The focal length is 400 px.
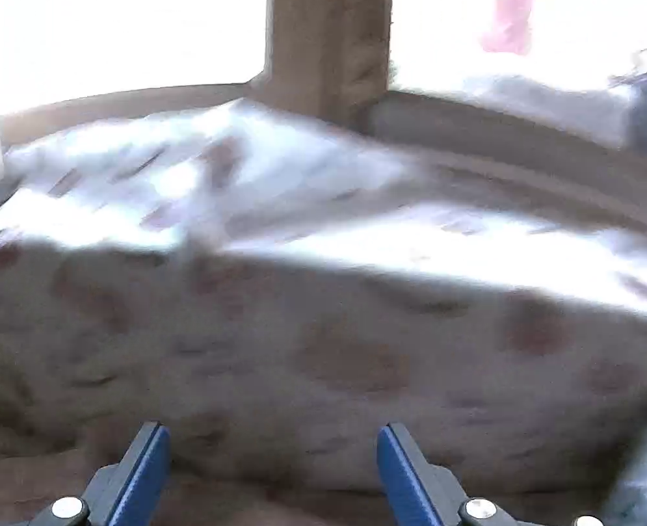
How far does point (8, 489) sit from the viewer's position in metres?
0.159

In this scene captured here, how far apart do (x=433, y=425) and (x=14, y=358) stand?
223 mm

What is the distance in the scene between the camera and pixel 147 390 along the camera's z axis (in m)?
0.168

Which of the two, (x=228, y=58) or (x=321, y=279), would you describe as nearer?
(x=321, y=279)

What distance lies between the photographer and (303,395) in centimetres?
15.9

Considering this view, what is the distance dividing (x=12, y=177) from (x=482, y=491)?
1.188 feet

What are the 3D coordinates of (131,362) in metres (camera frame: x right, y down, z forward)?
(-0.087, 0.044, 0.162)

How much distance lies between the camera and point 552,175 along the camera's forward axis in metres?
0.261

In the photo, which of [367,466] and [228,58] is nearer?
[367,466]

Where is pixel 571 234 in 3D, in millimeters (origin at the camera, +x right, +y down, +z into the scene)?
(156, -24, 217)

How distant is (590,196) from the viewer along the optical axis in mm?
257

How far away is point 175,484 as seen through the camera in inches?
7.62

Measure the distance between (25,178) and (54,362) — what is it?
135 millimetres

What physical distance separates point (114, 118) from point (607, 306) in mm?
335

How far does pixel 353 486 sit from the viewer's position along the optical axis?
0.187 meters

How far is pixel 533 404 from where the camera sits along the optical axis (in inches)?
6.15

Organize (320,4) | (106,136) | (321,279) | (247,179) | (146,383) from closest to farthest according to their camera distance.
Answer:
(321,279), (146,383), (247,179), (106,136), (320,4)
